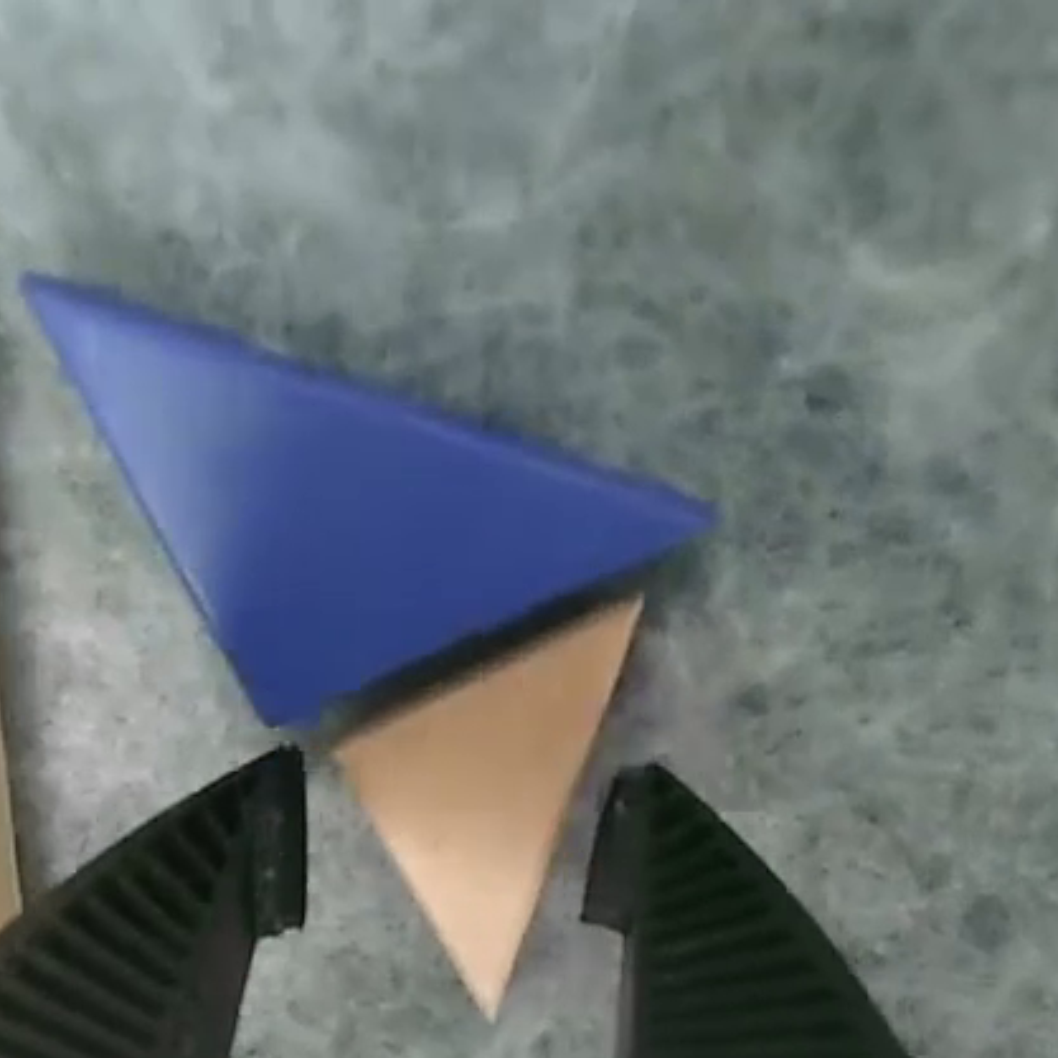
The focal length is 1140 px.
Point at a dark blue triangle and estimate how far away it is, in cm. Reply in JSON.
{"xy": [338, 523], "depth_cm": 10.9}
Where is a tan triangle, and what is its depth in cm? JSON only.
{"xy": [488, 759], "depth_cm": 12.0}
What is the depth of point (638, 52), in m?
0.10
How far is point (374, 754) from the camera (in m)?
0.12
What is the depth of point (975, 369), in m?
0.11
